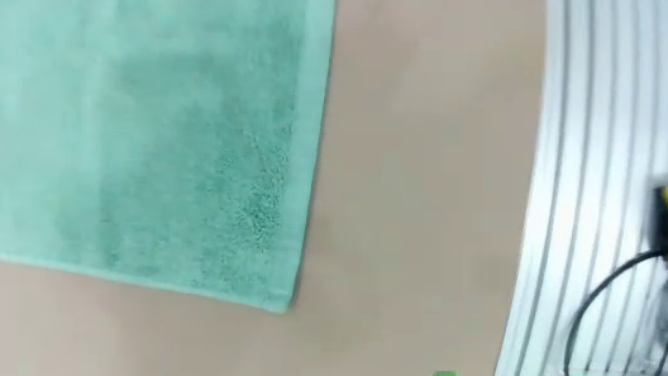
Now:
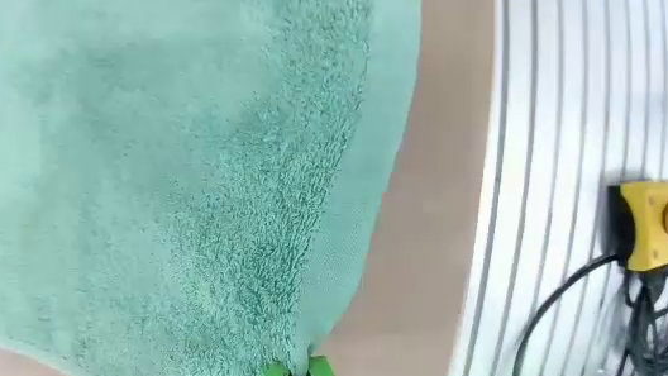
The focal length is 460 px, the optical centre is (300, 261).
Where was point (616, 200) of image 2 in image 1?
[661, 200]
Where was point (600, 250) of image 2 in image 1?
[647, 245]
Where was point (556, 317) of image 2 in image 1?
[605, 304]
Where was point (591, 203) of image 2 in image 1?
[639, 203]
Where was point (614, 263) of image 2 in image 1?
[659, 259]
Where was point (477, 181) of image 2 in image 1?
[532, 162]
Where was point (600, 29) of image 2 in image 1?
[649, 49]
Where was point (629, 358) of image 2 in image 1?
out of view
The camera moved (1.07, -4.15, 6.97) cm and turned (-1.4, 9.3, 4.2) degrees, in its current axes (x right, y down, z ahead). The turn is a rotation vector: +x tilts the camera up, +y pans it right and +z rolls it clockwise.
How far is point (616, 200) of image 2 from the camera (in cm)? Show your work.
Match in image 1: (661, 200)
Lens distortion: too large to triangulate
Depth by eye ≈ 36.7 cm
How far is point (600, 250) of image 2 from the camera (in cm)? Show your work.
Match in image 1: (647, 245)
Lens distortion: too large to triangulate
Depth by eye ≈ 39.3 cm
